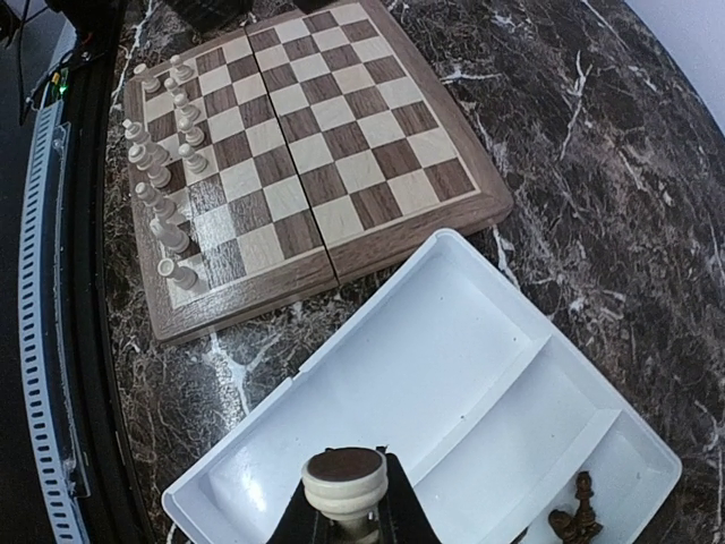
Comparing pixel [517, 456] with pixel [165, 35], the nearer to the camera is pixel [517, 456].
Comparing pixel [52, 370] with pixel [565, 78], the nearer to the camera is pixel [52, 370].
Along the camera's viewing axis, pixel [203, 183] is 29.0cm out.
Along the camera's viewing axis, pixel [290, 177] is 28.5cm out.
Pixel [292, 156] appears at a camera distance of 29.0cm.
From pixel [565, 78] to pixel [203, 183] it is 36.9cm.
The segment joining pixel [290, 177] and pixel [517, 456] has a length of 26.6cm.
